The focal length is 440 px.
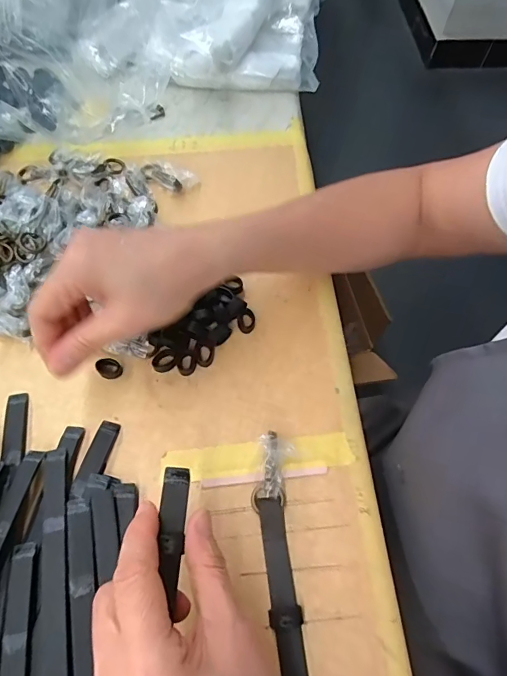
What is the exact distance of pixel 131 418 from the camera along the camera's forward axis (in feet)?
1.131

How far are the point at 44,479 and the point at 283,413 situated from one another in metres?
0.180

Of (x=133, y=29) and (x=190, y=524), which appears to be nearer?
(x=190, y=524)

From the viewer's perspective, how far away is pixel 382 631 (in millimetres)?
278

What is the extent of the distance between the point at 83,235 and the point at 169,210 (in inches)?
7.16

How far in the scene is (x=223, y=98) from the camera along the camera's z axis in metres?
0.524

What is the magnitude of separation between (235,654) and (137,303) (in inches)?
7.67

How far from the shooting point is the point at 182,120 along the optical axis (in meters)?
0.511

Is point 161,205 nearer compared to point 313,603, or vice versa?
point 313,603

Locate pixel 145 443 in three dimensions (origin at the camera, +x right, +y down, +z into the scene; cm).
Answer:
(-8.3, 8.0, 33.5)

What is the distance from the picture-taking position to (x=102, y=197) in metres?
0.426

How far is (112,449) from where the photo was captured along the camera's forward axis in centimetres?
33.4

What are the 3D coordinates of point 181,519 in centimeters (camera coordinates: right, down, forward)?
(-4.1, 10.2, 25.0)

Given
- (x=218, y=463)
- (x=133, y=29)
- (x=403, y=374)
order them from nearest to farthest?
(x=218, y=463), (x=133, y=29), (x=403, y=374)

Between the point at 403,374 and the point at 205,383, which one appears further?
the point at 403,374

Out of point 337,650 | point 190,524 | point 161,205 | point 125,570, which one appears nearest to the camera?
point 125,570

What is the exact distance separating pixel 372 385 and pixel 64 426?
701 millimetres

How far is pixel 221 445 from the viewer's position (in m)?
0.333

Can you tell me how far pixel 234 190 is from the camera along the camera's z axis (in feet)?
1.510

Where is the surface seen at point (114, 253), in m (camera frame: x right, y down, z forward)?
(-0.086, -0.052, 0.268)

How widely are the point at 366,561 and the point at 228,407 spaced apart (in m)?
0.142

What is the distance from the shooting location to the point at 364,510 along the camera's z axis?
0.310 meters

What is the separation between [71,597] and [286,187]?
1.323 feet
